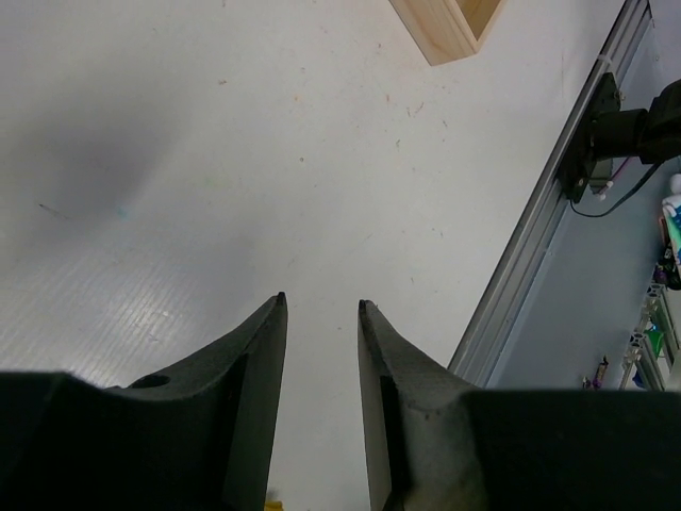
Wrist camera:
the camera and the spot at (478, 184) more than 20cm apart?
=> Yes.
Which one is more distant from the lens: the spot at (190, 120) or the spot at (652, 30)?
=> spot at (652, 30)
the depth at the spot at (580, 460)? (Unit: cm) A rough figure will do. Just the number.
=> 3
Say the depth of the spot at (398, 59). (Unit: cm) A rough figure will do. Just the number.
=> 36
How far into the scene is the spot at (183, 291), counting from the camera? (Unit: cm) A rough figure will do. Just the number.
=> 27
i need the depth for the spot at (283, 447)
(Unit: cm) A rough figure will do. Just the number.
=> 33
